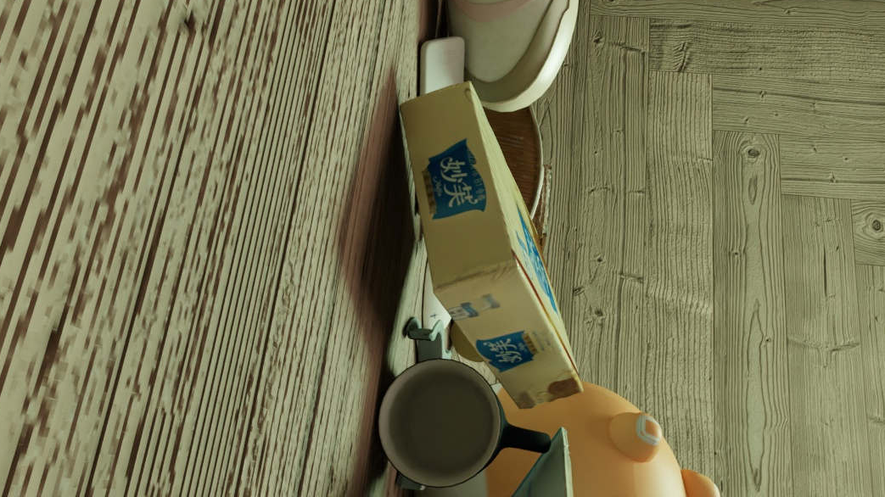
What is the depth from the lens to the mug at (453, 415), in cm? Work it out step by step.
Edges: (379, 436), (549, 436)
Actual span parallel to the image plane: about 12.4 cm
Span in the image = 549 - 379 = 170 px
Focal length: about 780 px
Depth = focal length * actual span / span in the image = 780 * 12.4 / 170 = 56.9 cm
